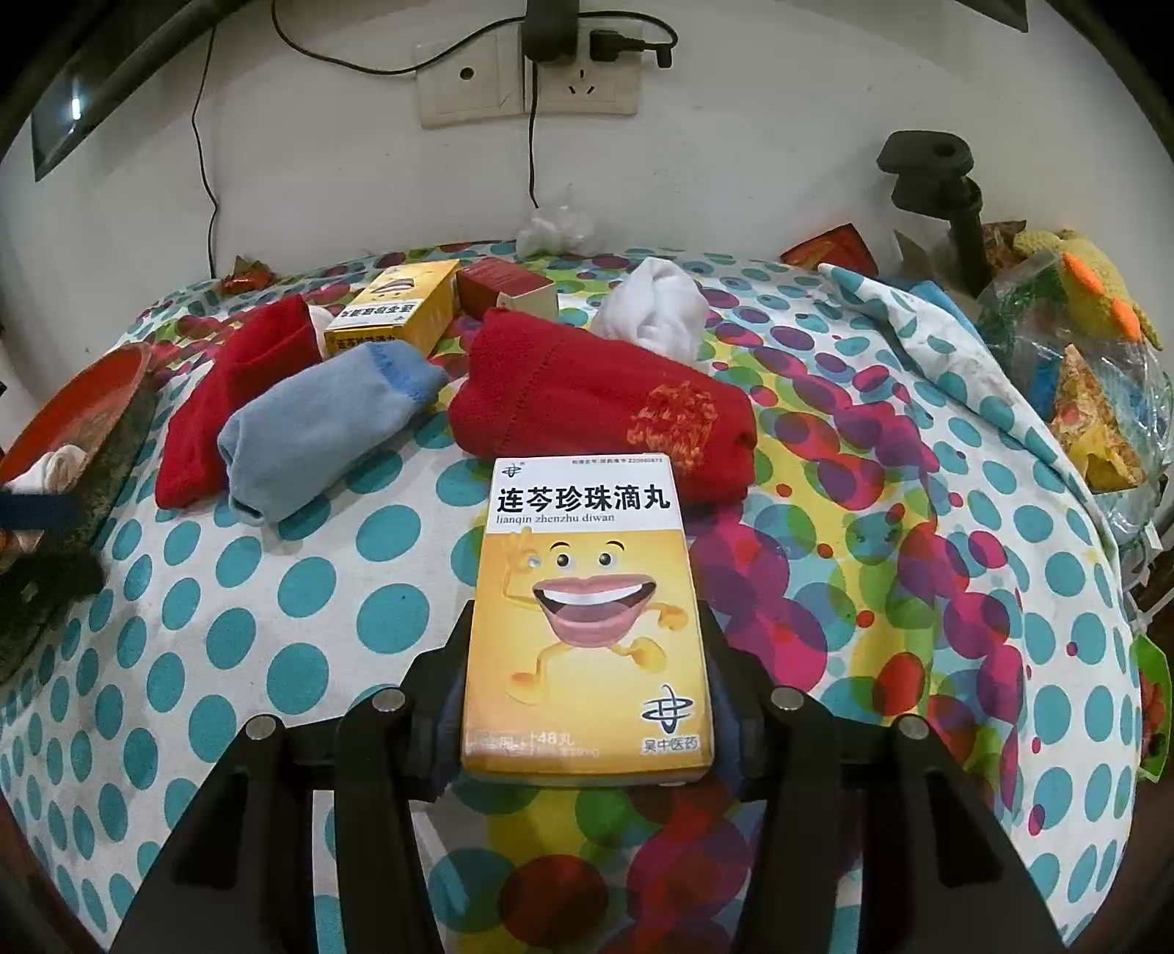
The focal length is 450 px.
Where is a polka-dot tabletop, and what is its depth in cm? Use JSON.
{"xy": [309, 602], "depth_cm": 13.0}
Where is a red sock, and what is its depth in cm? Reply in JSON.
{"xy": [602, 412], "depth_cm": 13.4}
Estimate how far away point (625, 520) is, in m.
0.114
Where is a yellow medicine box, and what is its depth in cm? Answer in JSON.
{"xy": [588, 624], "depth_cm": 9.5}
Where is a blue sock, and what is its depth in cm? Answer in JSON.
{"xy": [323, 426], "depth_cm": 13.8}
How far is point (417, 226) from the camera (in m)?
0.324
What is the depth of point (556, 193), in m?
0.303
